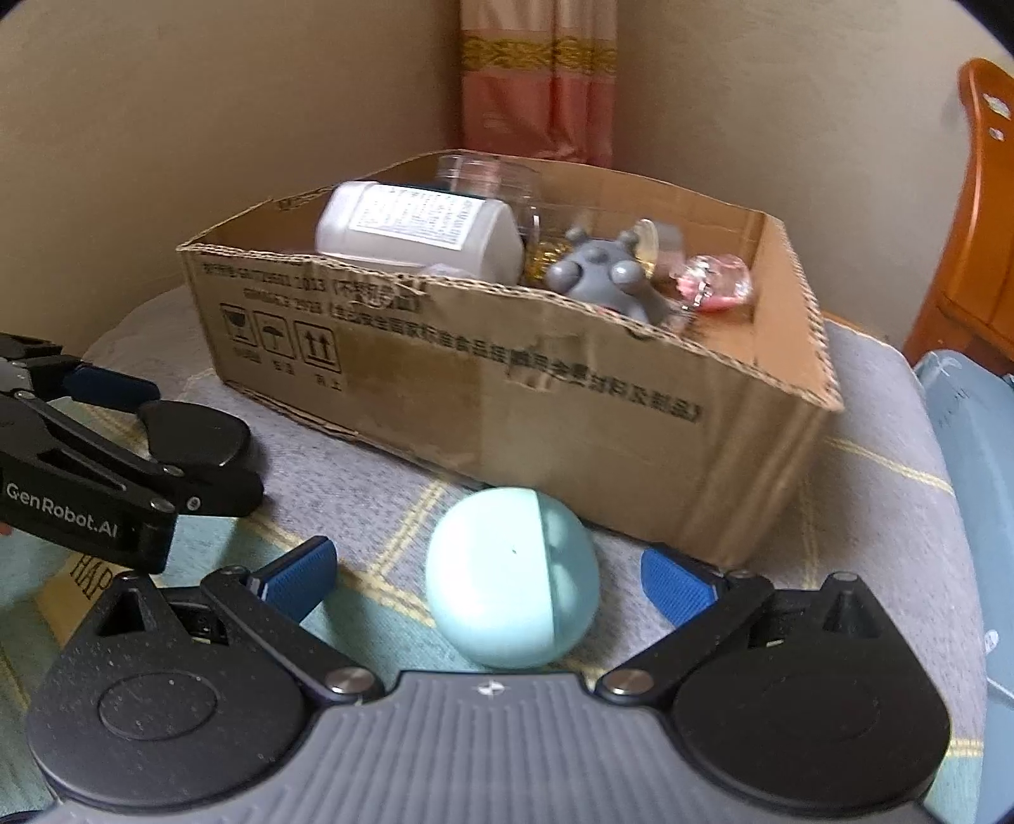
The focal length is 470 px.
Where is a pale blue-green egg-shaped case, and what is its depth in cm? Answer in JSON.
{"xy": [514, 577], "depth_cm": 12.3}
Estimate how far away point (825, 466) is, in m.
0.18
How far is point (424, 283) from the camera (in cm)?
12.1
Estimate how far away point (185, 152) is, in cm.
30.0
